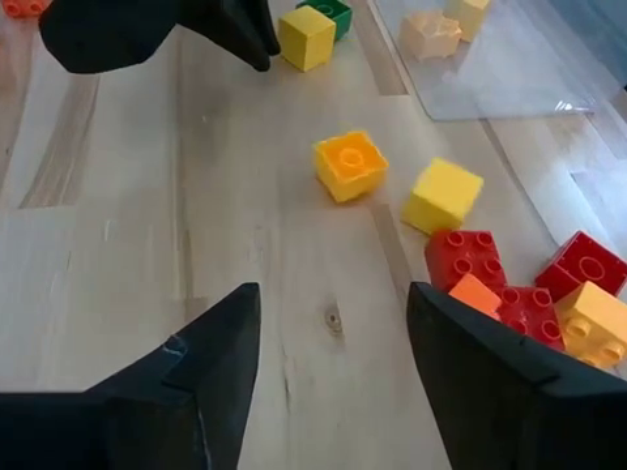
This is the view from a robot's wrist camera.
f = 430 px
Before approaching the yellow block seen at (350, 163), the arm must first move 0.6 in to the right and 0.3 in up.
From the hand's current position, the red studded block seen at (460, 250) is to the right.
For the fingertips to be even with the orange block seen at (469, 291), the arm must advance 2.9 in.
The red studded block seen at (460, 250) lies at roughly 8.5 in from the camera.
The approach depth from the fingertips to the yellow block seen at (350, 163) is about 5.7 in.
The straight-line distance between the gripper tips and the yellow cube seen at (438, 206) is 5.1 in.
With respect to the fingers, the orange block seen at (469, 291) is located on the right.
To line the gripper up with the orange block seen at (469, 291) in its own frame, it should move 2.5 in to the right and 1.4 in down.
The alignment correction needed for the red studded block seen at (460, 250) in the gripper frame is 2.7 in to the right and 1.1 in down.
